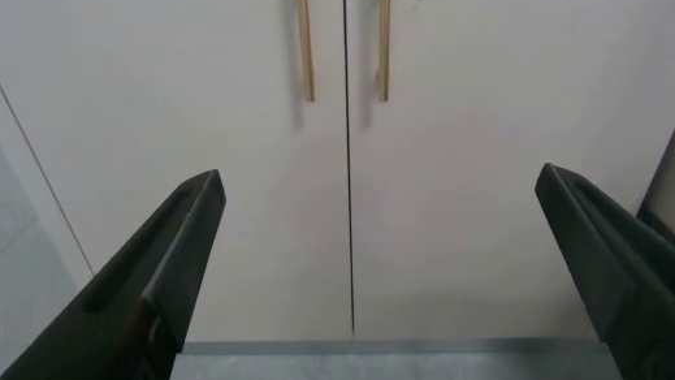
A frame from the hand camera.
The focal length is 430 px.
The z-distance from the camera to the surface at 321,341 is 30.4 inches.
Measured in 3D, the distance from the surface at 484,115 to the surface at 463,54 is 3.2 inches.
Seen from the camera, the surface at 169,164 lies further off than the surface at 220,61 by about 3.0 inches.
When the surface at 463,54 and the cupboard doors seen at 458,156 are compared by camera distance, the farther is the cupboard doors seen at 458,156.
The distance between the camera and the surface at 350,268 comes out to 25.4 inches.
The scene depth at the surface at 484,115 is 19.7 inches.
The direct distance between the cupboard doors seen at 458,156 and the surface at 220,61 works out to 12.1 inches.
